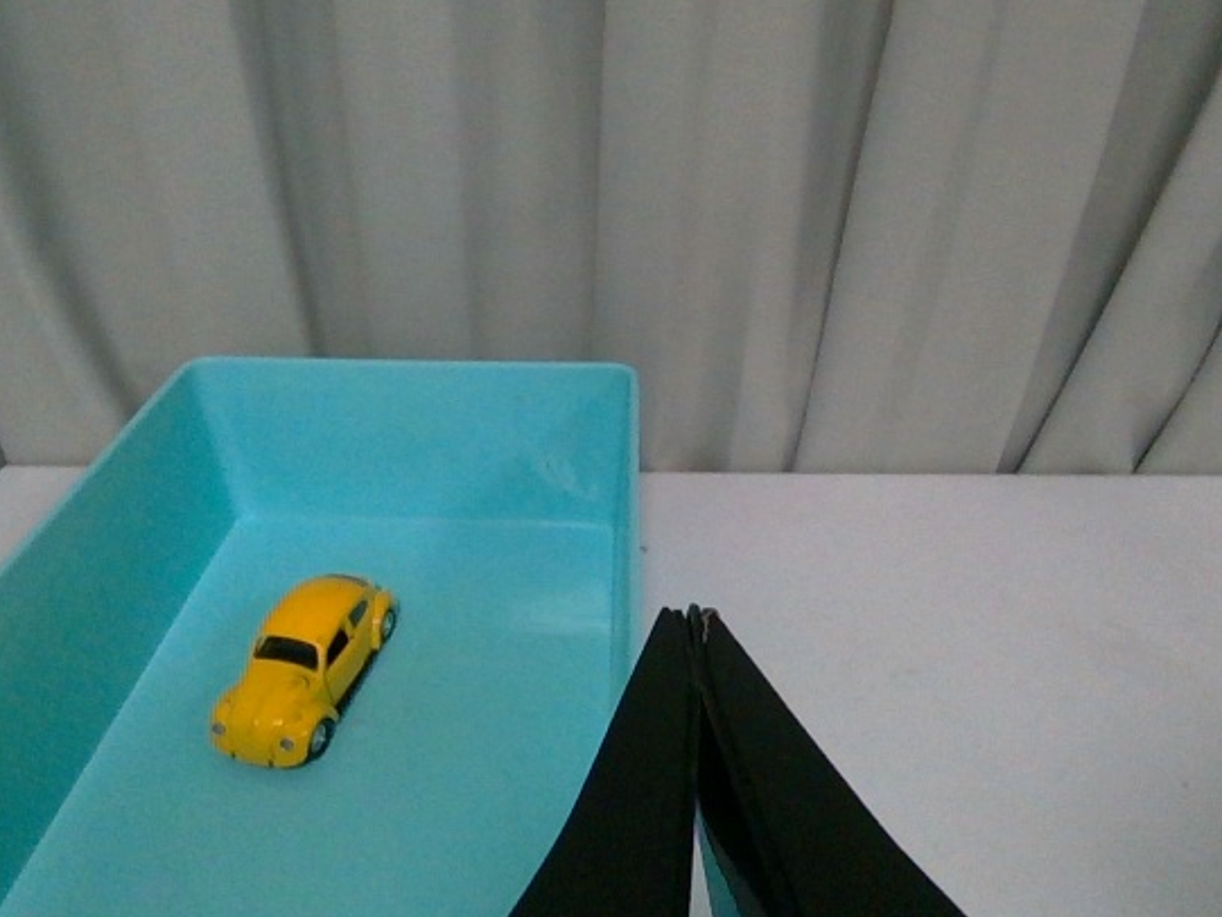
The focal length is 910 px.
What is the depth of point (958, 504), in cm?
55.7
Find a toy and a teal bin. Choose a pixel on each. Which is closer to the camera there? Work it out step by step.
Toy: pixel (330, 624), depth ≈ 40.1 cm
Teal bin: pixel (55, 807), depth ≈ 36.3 cm
Comparison: 36.3 < 40.1
Closer: teal bin
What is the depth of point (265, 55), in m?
0.438
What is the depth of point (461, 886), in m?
0.341
